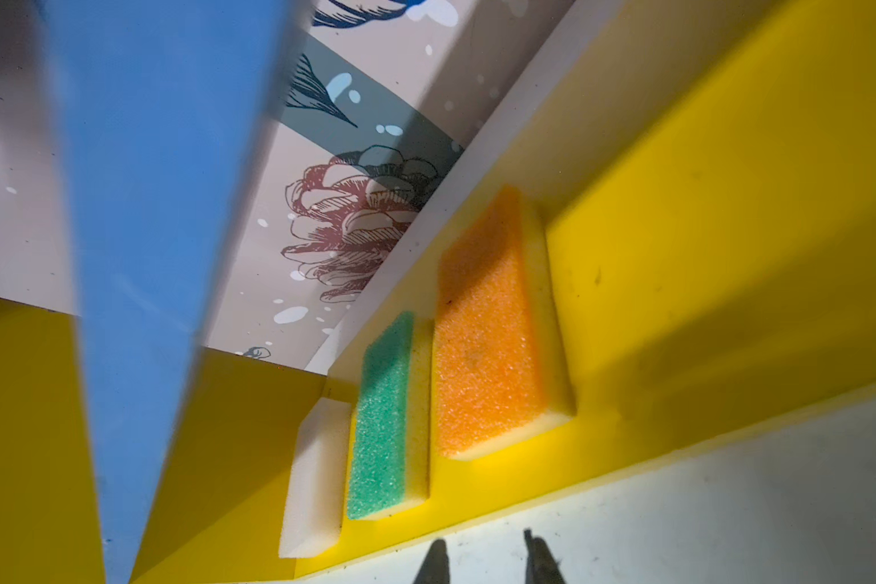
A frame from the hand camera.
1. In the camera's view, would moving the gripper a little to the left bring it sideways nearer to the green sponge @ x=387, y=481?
yes
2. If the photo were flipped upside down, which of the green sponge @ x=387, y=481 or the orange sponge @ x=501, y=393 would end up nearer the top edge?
the green sponge
